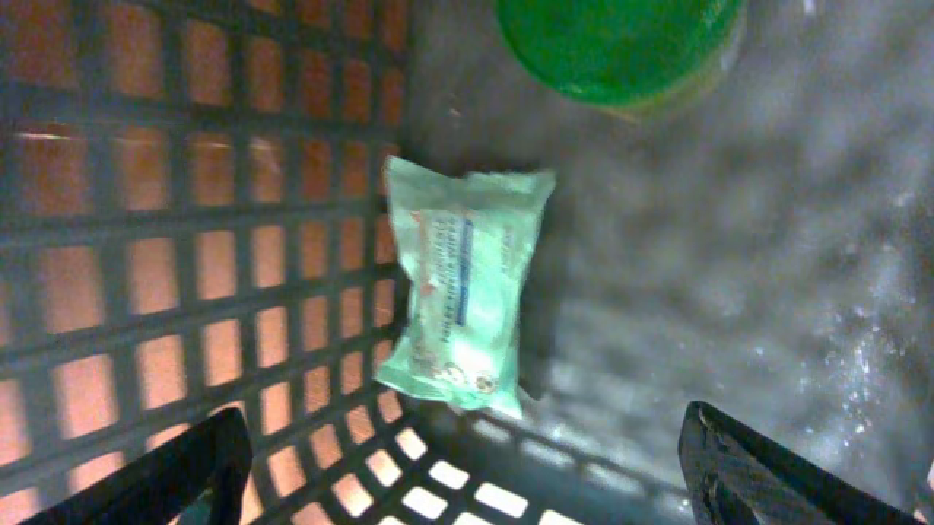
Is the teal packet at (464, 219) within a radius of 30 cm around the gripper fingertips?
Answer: yes
